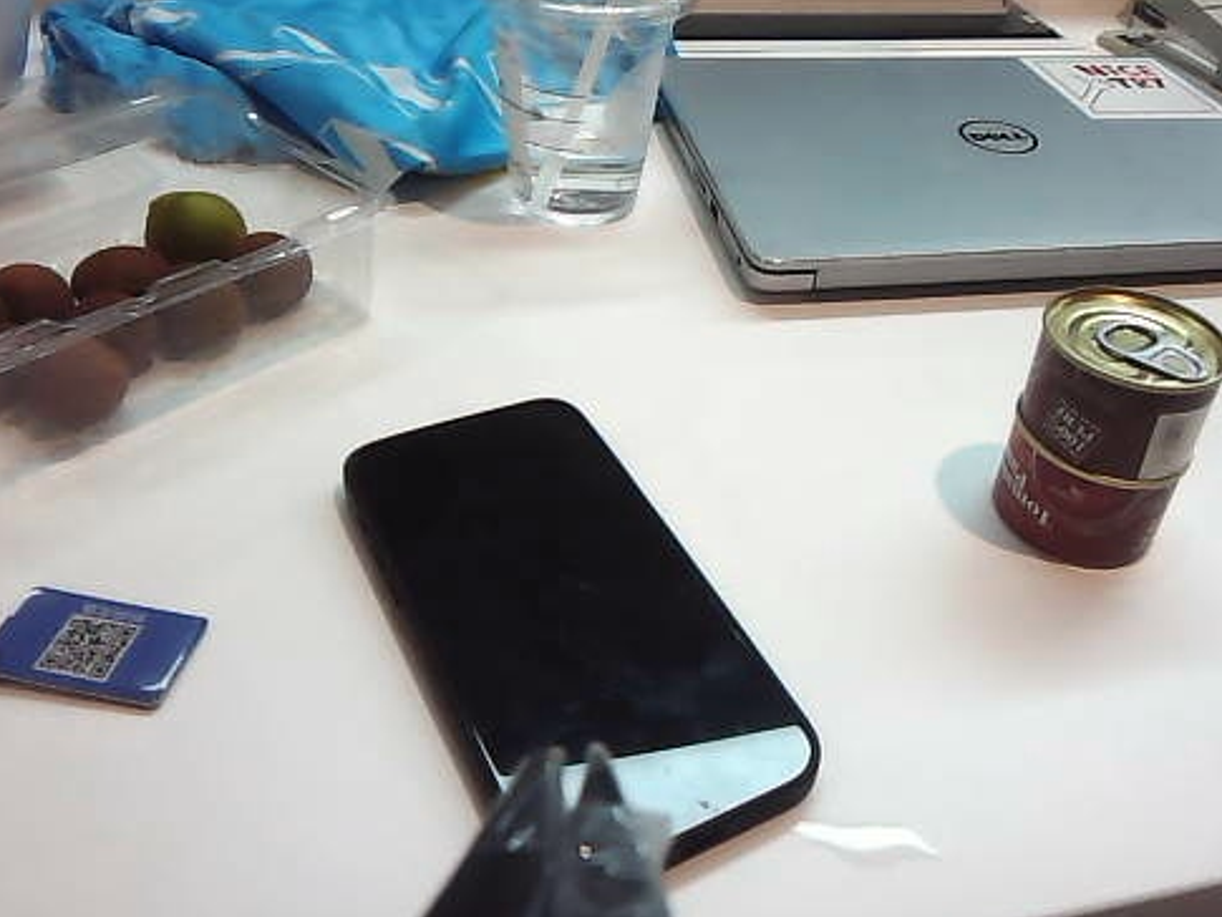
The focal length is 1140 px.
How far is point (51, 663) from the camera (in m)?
0.295
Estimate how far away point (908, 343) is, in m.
0.460
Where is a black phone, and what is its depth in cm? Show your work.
Position in the image: (570, 615)
Opposite edges: (442, 726), (685, 550)
Apparent span = √((685 - 442)² + (726 - 550)²) = 300 px
Physical span ≈ 8.4 cm
Distance from the camera = focal length · physical span / apparent span = 1140 · 8.4 / 300 = 31.9 cm
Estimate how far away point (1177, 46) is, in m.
0.739
